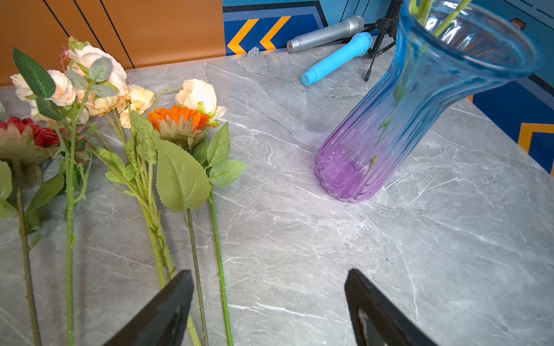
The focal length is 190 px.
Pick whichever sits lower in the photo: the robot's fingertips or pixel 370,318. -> pixel 370,318
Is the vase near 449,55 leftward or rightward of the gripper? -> right
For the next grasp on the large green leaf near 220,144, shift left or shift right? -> left
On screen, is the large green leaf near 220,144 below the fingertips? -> no
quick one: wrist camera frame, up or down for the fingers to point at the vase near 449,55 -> up
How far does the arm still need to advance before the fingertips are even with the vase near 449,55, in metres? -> about 0.083 metres
